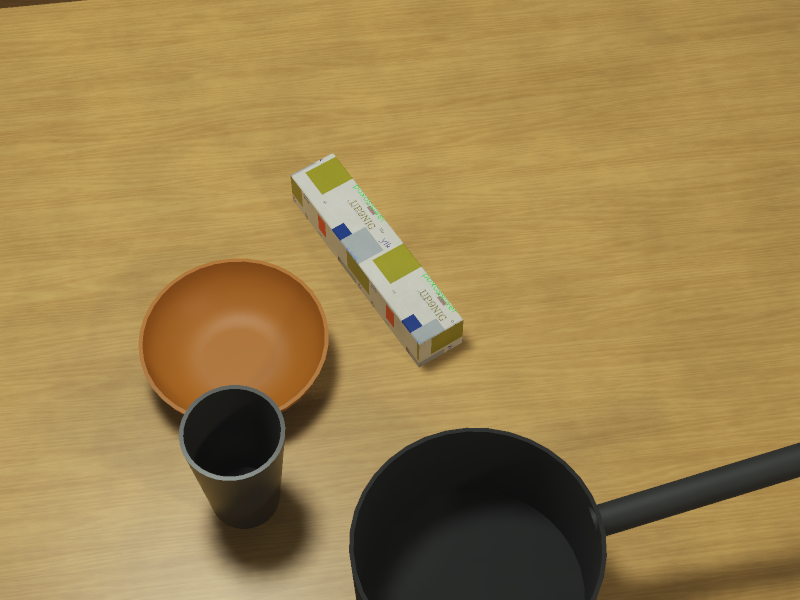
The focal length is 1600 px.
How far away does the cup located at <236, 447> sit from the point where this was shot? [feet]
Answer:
about 3.8 feet
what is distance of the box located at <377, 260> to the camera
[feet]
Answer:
about 4.1 feet
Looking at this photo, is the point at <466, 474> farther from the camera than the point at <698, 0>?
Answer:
no
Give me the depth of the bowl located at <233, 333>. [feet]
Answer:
about 4.1 feet
